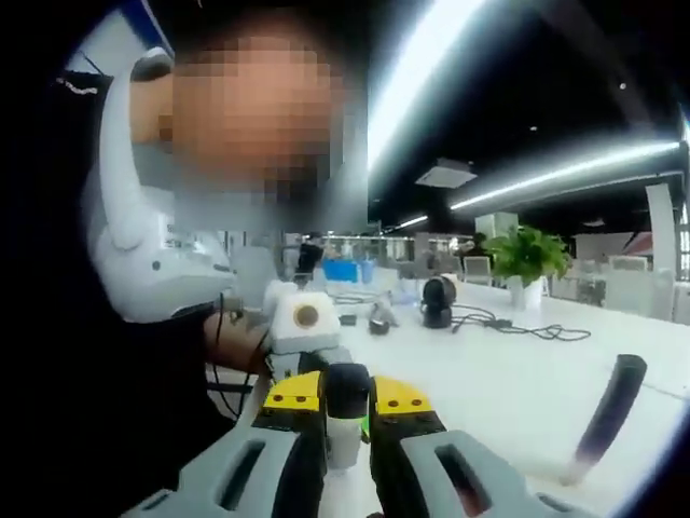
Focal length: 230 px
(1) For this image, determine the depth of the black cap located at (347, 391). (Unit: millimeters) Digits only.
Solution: 95
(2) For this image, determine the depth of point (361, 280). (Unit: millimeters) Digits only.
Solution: 1611
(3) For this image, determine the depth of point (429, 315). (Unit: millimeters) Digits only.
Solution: 606
